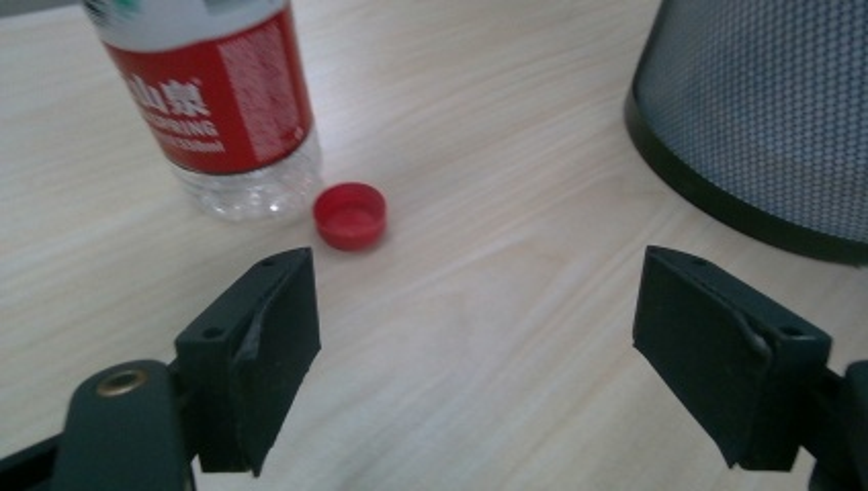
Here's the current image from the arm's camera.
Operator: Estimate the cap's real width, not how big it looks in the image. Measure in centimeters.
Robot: 3.2
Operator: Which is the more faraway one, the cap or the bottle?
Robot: cap
